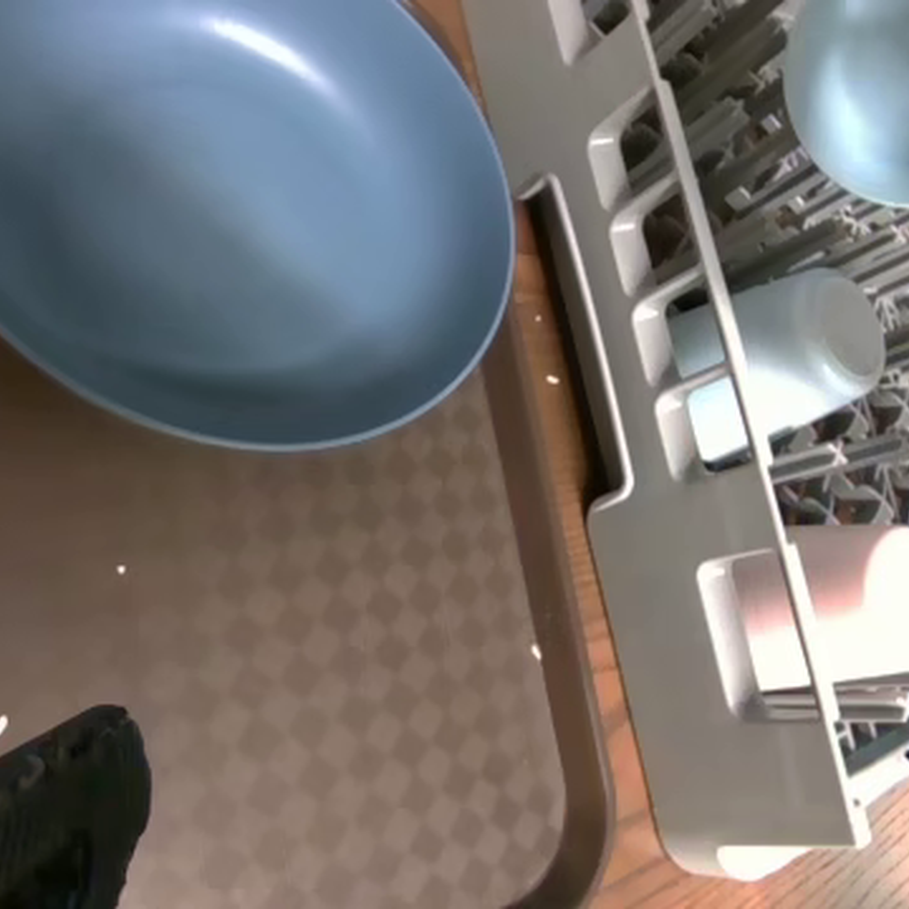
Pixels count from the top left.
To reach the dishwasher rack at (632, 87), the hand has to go right.
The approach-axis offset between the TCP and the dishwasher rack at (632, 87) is 29.3 centimeters.
